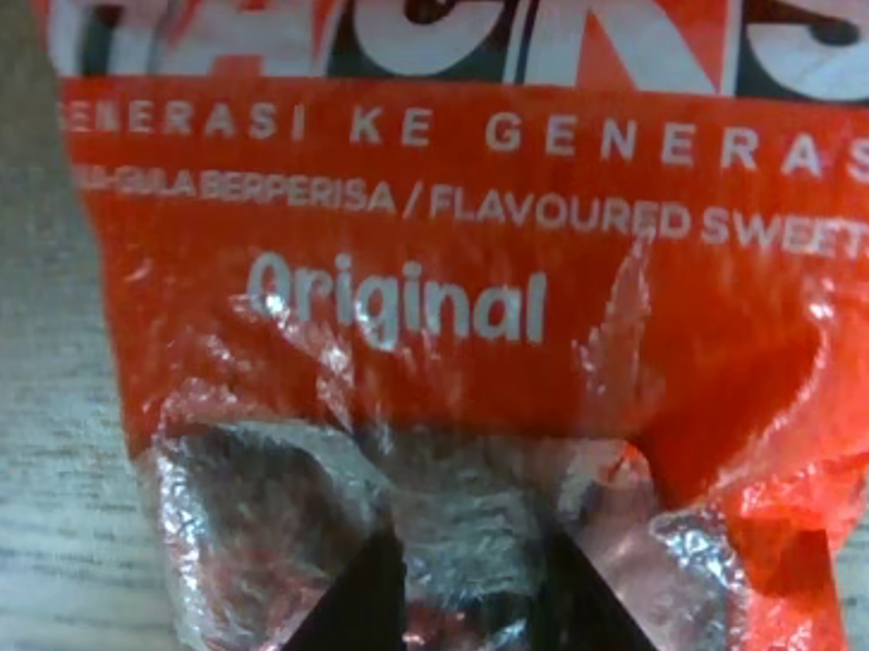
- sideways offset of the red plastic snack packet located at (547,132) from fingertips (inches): 0.3 right
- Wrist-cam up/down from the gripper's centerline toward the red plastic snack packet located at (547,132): up
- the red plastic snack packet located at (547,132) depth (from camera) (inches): 3.1
